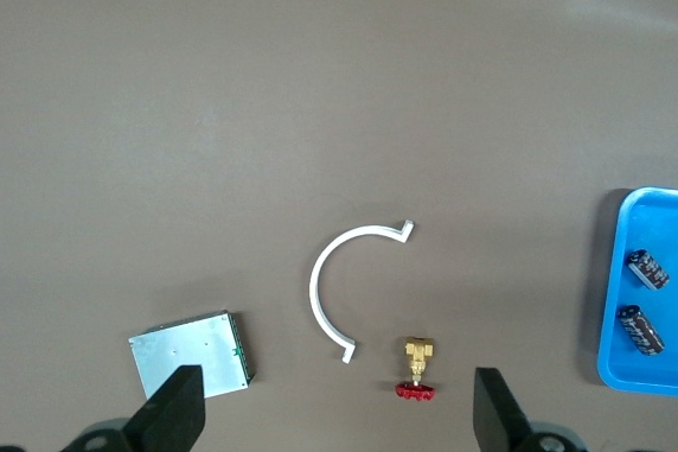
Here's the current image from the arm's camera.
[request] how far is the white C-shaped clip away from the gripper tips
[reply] about 420 mm
